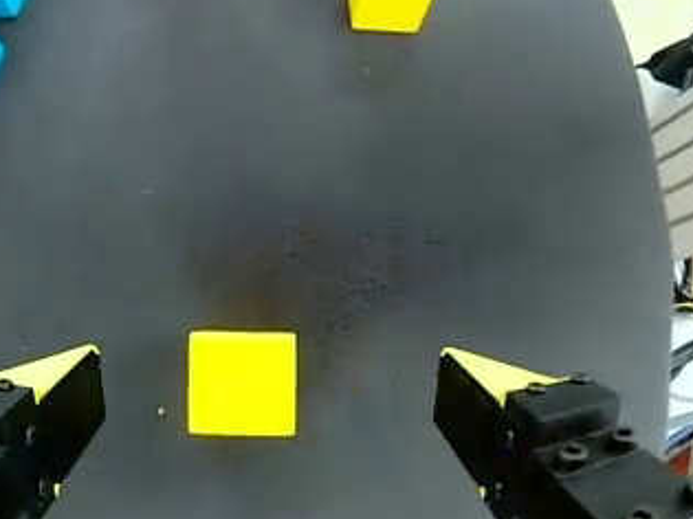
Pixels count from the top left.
Measure pixel (291, 414) to pixel (168, 289), straight line. Give it in millimeters. Answer: around 63 mm
Depth to pixel (271, 469), please. Give it in millimeters. Answer: around 149 mm
In three-dimensional space, how far apart are pixel (359, 355) and pixel (271, 469) (millimeters)? Answer: around 51 mm
What's the camera's distance to pixel (168, 289) (millimeters)? Answer: around 153 mm
